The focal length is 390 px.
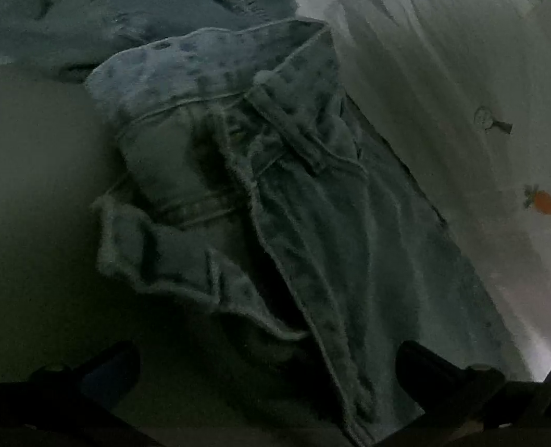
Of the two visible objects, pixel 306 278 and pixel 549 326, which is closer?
pixel 306 278

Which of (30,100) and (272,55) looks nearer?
(30,100)

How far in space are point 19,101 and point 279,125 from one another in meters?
0.131

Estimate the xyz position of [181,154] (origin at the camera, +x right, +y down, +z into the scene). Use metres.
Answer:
(-0.039, -0.029, 0.159)

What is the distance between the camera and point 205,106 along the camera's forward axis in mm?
170

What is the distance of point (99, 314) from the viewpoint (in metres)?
0.140

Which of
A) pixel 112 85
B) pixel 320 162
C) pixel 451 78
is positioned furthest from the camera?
pixel 451 78

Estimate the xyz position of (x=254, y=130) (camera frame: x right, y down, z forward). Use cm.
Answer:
(-1.0, -4.5, 18.9)

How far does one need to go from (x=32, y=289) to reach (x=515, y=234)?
0.556 m

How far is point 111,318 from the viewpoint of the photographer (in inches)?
5.59

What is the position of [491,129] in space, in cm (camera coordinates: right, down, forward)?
(28.1, -12.6, 44.8)

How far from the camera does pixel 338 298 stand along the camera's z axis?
19.0cm

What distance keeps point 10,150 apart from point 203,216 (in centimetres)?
9.2

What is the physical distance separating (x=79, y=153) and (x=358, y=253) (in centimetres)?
14.9

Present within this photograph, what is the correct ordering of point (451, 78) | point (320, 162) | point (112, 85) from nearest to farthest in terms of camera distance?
point (112, 85) → point (320, 162) → point (451, 78)

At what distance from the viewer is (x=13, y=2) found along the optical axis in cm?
13.5

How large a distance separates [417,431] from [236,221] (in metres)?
0.118

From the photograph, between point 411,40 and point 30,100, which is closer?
point 30,100

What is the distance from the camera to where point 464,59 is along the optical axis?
0.432 meters

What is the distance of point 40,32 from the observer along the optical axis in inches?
5.86

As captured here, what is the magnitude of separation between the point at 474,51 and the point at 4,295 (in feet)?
1.726

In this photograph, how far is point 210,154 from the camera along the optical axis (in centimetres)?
16.6

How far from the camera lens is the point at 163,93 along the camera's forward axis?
0.161m
